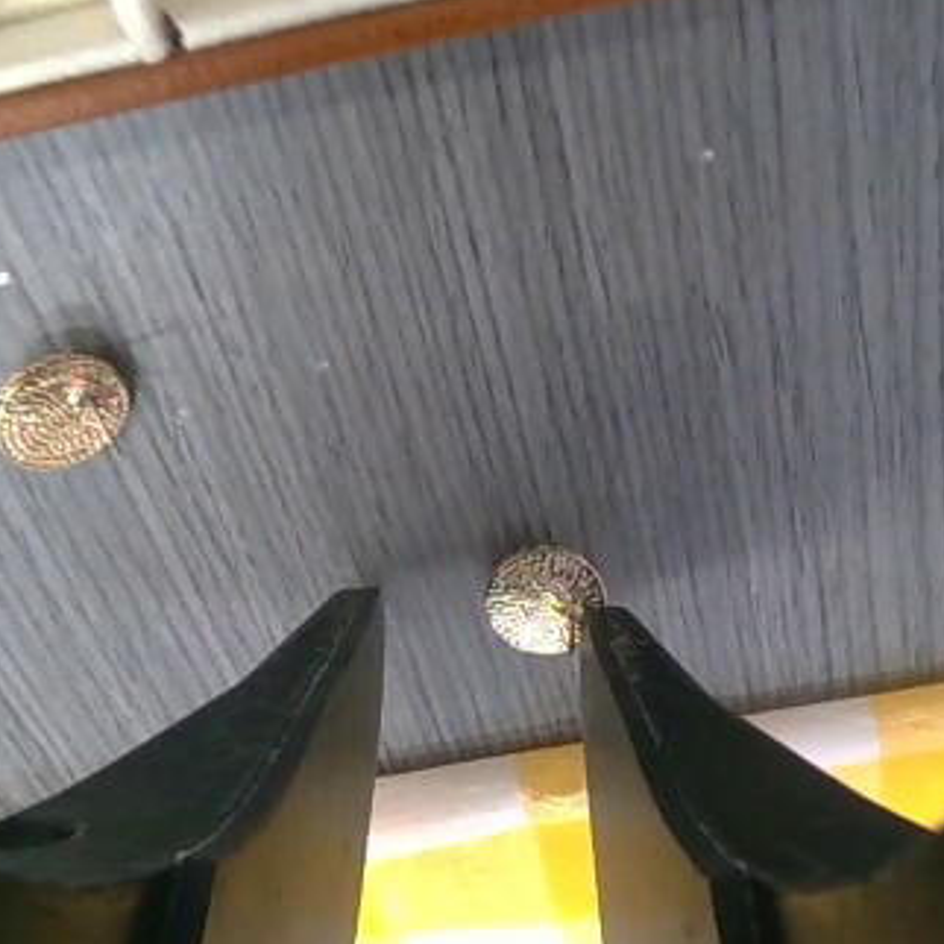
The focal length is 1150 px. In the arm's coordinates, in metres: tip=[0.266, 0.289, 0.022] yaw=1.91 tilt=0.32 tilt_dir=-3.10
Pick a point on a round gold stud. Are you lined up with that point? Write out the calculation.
Round gold stud: pixel (60, 411)
Where the gripper would land: (472, 594)
Offset right in the picture: about -0.047 m
Offset up in the picture: about 0.033 m
Picture right, in the arm's axes = (cos(yaw), sin(yaw)) = (cos(1.91), sin(1.91)) = (-0.333, 0.943)
Picture up, in the arm's axes = (-sin(yaw), cos(yaw)) = (-0.943, -0.333)
Move = offset right * picture right + offset up * picture up = -0.047 * (-0.333, 0.943) + 0.033 * (-0.943, -0.333) = (-0.015, -0.055) m
New position = tip + move = (0.266, 0.289) + (-0.015, -0.055) = (0.251, 0.234) m
Length of the move = sqrt((-0.015)^2 + (-0.055)^2) = 0.057 m
Lined up (within 0.02 m)? 0.057 >= 0.02, so no
